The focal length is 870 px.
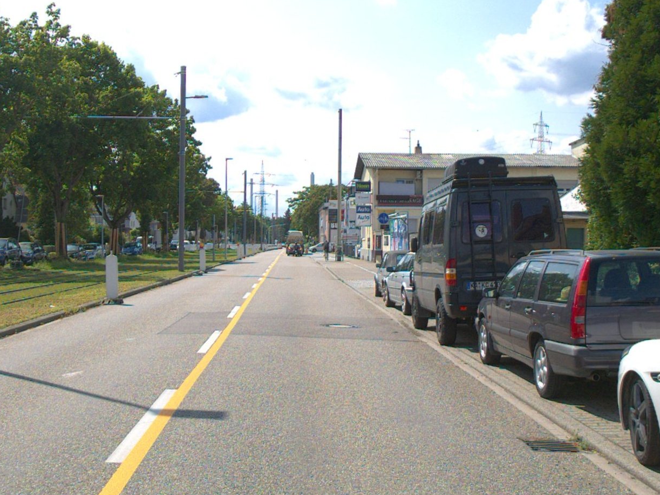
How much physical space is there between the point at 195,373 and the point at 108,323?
22.2 ft

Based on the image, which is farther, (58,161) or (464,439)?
(58,161)

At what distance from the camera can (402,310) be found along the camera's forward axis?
21.1 m

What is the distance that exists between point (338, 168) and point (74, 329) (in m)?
59.6

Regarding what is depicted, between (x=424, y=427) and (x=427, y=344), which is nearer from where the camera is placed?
(x=424, y=427)

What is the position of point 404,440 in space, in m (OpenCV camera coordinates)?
(0.57, 1.41, 6.74)

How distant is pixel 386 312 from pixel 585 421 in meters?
12.9

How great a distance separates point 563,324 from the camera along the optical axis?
27.1 feet

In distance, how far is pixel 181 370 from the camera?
9937 millimetres

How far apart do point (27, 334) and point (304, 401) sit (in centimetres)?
731

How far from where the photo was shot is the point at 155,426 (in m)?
6.94

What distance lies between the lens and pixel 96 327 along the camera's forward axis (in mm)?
15213

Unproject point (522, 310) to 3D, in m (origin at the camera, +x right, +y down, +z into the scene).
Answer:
(1.85, 0.57, 8.48)

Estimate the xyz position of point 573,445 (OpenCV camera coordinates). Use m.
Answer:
(1.91, 1.47, 6.90)

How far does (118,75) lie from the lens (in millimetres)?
55609

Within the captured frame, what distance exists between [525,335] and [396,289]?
11.8m

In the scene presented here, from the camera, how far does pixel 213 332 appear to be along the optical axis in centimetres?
1425

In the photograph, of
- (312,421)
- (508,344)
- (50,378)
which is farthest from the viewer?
(508,344)

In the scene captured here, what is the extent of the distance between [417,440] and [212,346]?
608 cm

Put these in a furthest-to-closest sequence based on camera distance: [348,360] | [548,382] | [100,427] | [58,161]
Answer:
[58,161] > [348,360] > [548,382] > [100,427]

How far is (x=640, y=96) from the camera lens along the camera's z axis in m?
22.4

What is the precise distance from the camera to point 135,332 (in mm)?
14231
